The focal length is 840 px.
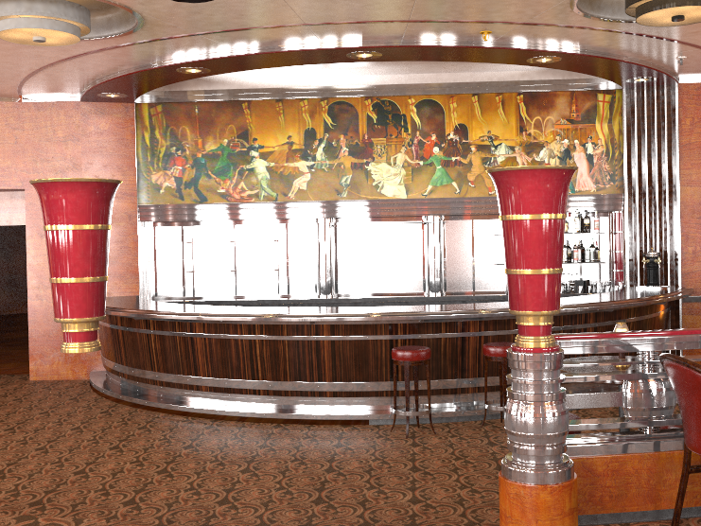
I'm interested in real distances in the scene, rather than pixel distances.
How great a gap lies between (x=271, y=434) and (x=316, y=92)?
4.91 meters

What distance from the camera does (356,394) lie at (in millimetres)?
7981

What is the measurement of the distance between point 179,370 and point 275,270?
2582 mm

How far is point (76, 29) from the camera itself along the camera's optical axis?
6862 mm

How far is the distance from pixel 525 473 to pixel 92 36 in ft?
19.5

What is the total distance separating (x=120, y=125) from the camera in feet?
35.7

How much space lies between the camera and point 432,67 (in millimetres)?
10243

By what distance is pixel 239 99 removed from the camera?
1081 centimetres

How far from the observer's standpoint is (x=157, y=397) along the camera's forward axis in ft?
29.3

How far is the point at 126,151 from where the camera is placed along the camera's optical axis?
430 inches

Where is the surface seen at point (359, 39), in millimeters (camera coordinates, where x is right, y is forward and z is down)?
(89, 7839, -2102)

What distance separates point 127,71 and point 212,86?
74.7 inches

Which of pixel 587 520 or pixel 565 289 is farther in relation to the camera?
pixel 565 289

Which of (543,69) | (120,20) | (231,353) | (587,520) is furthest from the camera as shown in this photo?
(543,69)

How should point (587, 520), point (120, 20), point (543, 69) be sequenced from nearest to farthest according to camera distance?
point (587, 520), point (120, 20), point (543, 69)

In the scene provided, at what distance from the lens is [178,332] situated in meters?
8.58

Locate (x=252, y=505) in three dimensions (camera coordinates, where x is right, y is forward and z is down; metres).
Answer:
(-0.64, 5.57, 1.59)

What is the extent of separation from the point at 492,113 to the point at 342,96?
1.92 m

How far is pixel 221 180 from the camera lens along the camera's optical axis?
10.9m

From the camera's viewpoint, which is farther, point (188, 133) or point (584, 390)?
point (188, 133)

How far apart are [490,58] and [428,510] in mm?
4899

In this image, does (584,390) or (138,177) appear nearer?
(584,390)

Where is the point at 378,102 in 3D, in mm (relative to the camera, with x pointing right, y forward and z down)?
(365, 10743, -2063)
